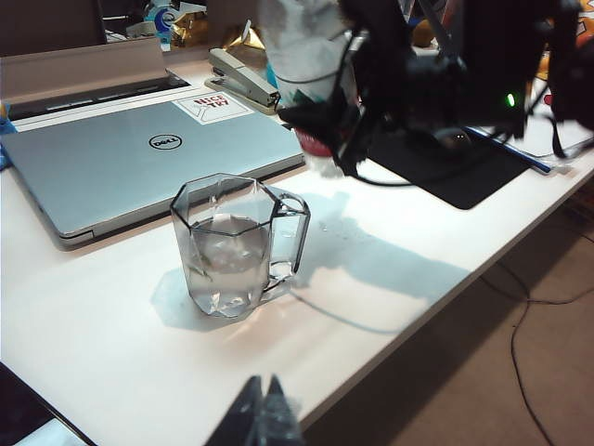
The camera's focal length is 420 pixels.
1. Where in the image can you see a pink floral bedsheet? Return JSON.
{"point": null}
